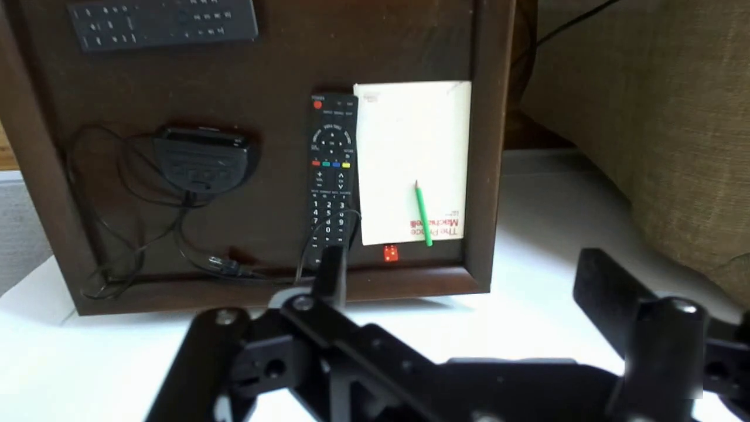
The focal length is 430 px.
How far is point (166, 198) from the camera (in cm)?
49.9
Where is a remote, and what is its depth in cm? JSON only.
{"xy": [164, 26], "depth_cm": 40.7}
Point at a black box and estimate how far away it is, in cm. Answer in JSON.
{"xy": [202, 160], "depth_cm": 44.2}
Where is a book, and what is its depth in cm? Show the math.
Pixel: (408, 140)
Opposite edges: (412, 82), (416, 241)
Span in the image = sqrt((416 - 412)^2 + (241 - 82)^2) = 159 px
True span ≈ 18.7 cm
Depth = focal length * true span / span in the image = 430 * 18.7 / 159 = 50.6 cm
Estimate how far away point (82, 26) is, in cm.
40.6
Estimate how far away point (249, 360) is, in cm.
10.8
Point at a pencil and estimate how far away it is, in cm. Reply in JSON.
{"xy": [423, 217], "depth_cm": 50.8}
